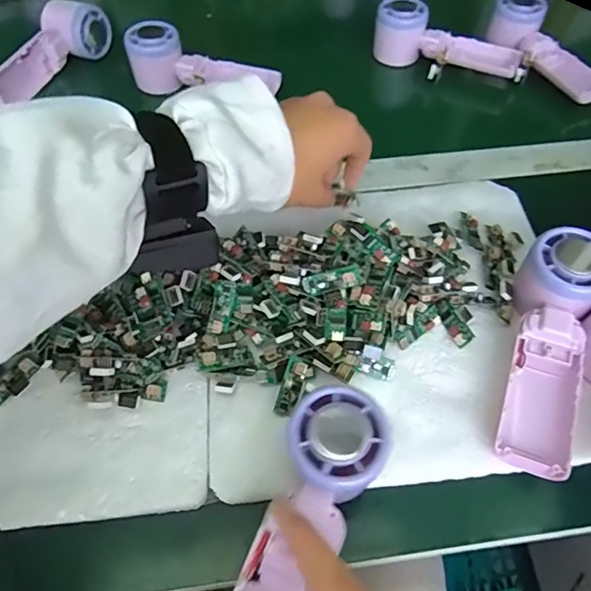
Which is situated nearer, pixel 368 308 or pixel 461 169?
pixel 368 308

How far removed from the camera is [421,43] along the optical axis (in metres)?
0.55

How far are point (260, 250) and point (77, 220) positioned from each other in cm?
15.6

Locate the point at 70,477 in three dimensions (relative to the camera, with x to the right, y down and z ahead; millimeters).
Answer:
(-138, 112, 305)

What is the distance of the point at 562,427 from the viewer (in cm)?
29.9

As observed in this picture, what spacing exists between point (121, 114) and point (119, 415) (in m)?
0.19

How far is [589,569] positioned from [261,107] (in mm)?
730

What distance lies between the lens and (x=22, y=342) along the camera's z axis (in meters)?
0.25

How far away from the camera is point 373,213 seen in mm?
434

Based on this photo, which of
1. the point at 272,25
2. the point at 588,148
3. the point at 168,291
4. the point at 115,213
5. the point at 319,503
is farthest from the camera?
the point at 272,25

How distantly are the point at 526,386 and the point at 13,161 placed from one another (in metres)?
0.31

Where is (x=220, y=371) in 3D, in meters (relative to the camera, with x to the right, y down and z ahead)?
(-0.050, 0.051, 0.333)

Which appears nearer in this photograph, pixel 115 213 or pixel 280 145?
pixel 115 213

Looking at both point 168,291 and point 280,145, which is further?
point 168,291

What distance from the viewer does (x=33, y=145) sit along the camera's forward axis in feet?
0.70

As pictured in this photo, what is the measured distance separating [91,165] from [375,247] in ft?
0.70

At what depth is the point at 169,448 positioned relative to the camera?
1.023 ft

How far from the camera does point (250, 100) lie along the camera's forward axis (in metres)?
0.28

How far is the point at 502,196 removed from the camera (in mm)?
425

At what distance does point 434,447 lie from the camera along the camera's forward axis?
31.4 cm

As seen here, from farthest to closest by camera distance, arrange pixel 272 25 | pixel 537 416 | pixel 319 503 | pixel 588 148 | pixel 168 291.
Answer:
1. pixel 272 25
2. pixel 588 148
3. pixel 168 291
4. pixel 537 416
5. pixel 319 503

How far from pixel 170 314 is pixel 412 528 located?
0.688 ft

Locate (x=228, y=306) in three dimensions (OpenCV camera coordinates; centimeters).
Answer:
(-4.6, 0.8, 34.0)
